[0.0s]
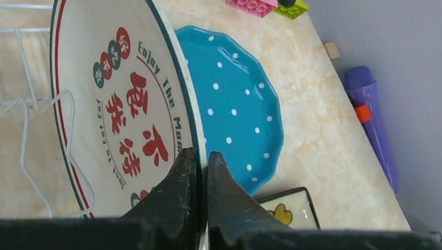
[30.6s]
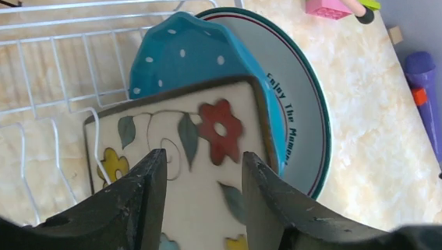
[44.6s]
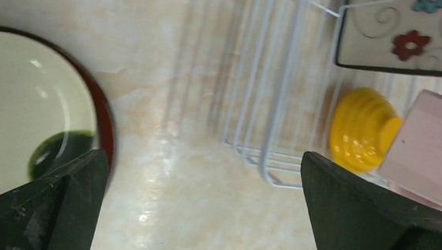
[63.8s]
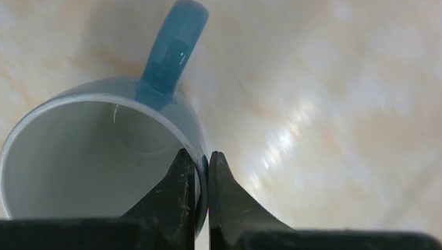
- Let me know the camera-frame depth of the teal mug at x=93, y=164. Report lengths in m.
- The depth of the teal mug at x=93, y=164 is 0.187 meters.
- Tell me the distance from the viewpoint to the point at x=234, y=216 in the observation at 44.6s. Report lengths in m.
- As far as I can tell, the point at x=234, y=216 in the observation at 44.6s is 0.428 meters from the camera.
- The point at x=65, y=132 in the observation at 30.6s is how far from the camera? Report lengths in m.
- Looking through the camera, the point at x=65, y=132 in the observation at 30.6s is about 0.332 meters away.
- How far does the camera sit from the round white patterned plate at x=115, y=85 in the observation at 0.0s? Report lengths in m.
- The camera depth at the round white patterned plate at x=115, y=85 in the observation at 0.0s is 0.193 meters.
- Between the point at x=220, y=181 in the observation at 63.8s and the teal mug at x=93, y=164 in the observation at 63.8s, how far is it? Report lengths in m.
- The distance separating the teal mug at x=93, y=164 in the observation at 63.8s and the point at x=220, y=181 in the observation at 63.8s is roughly 0.110 meters.
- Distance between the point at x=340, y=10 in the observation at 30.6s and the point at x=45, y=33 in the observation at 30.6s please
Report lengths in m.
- The real-world distance between the point at x=340, y=10 in the observation at 30.6s and the point at x=45, y=33 in the observation at 30.6s is approximately 0.400 meters.
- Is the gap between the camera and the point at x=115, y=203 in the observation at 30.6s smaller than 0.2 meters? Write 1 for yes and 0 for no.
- 1
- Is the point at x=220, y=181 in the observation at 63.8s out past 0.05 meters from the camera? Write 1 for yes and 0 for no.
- 1
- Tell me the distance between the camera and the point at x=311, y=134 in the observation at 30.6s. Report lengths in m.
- From the lens, the point at x=311, y=134 in the observation at 30.6s is about 0.257 meters away.
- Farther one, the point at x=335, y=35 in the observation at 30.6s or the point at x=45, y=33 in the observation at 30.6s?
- Between the point at x=335, y=35 in the observation at 30.6s and the point at x=45, y=33 in the observation at 30.6s, the one lying at greater depth is the point at x=335, y=35 in the observation at 30.6s.
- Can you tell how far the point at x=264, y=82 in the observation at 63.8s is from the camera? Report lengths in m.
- The z-distance from the camera to the point at x=264, y=82 in the observation at 63.8s is 0.231 meters.
